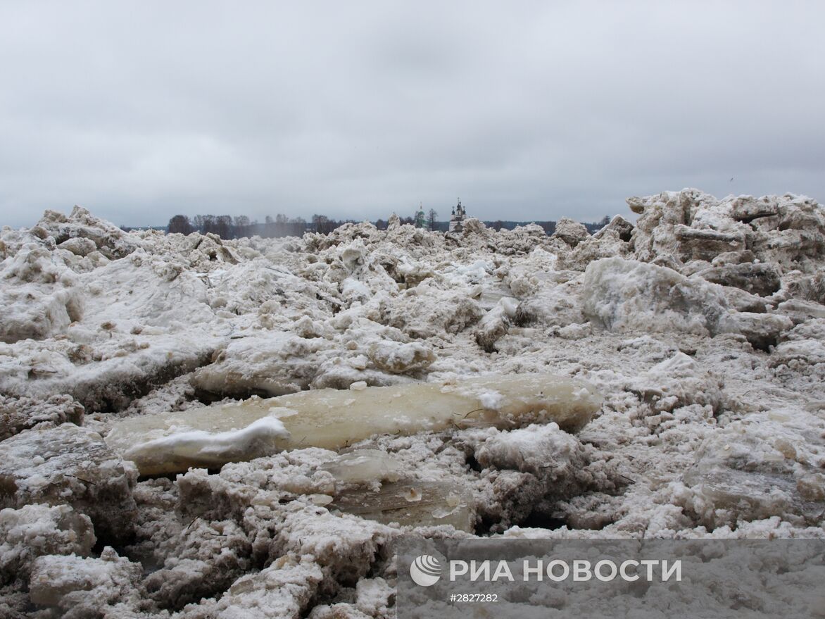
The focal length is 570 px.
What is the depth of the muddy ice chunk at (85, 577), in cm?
162.7
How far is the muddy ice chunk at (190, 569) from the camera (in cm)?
183.7
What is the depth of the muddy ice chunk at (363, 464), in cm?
235.2
